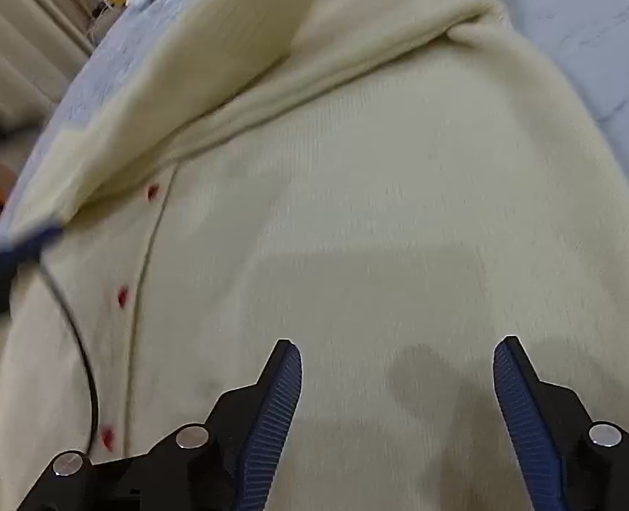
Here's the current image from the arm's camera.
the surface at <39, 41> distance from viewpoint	143.5 centimetres
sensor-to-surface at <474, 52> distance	19.7 centimetres
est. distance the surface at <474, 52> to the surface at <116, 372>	24.8 centimetres
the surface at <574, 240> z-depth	12.4 centimetres
